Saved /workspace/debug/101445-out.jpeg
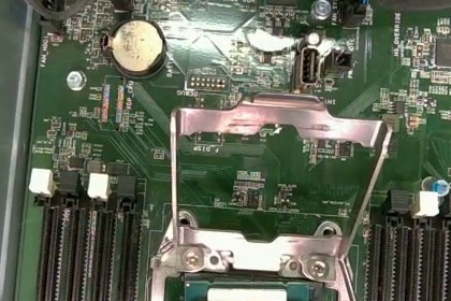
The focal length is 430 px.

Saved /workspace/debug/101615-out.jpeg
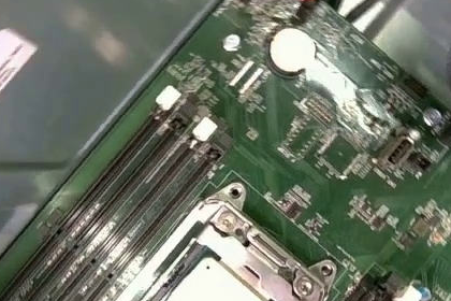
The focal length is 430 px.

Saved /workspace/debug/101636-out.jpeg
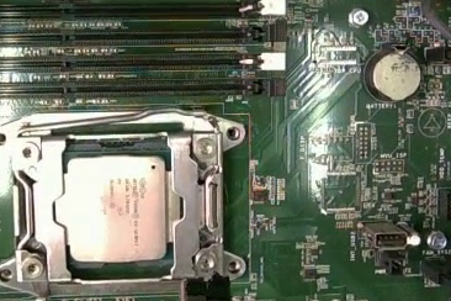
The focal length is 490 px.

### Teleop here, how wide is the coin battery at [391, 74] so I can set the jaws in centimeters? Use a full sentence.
The real width of the coin battery at [391, 74] is roughly 2.3 cm.

